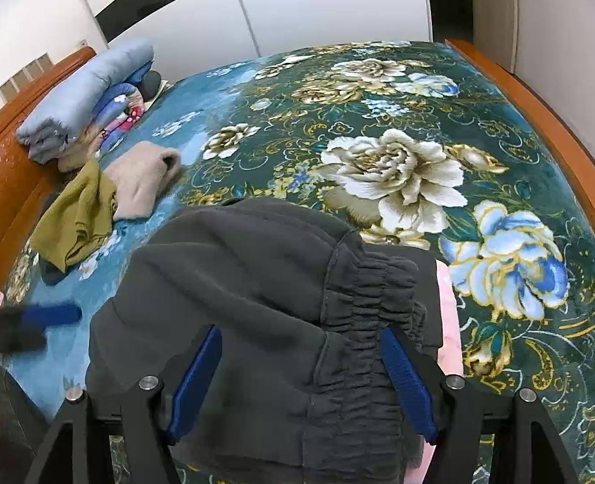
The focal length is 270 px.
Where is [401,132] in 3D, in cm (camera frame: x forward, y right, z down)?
(51.6, 21.7, -23.4)

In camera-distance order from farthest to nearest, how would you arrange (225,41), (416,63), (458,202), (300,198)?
(225,41) → (416,63) → (300,198) → (458,202)

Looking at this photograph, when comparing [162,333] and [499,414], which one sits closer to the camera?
[499,414]

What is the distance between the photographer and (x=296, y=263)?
152 millimetres

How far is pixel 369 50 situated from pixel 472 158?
0.831 m

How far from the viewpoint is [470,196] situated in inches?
14.78

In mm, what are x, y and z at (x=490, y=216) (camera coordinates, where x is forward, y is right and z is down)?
(343, 295, -43)

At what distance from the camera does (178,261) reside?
0.524 ft

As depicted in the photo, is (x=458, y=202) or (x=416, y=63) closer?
(x=458, y=202)

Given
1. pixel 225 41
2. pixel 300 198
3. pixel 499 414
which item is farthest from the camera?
pixel 225 41

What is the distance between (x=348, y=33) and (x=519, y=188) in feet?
4.684

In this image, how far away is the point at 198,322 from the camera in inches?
5.78

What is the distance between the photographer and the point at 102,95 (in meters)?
0.894

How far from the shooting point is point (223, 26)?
1.269m

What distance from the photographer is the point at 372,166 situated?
0.471 m

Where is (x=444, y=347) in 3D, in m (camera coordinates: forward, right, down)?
(0.212, 0.136, 0.095)

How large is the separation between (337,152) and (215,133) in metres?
0.404

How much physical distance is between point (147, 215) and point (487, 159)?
0.731m

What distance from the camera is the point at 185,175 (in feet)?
2.067

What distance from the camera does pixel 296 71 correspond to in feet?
3.007

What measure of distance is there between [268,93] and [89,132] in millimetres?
849

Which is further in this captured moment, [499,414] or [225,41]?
[225,41]

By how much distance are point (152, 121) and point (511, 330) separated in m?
1.384
